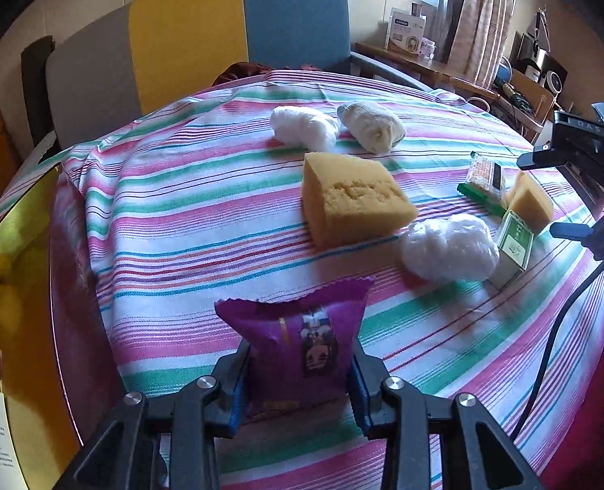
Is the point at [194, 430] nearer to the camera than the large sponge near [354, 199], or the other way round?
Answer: The point at [194, 430]
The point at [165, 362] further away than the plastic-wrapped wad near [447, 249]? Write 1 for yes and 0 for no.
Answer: 0
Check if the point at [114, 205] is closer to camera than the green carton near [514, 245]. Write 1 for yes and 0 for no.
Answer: 0
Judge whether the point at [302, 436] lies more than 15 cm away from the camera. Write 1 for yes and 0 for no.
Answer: 0
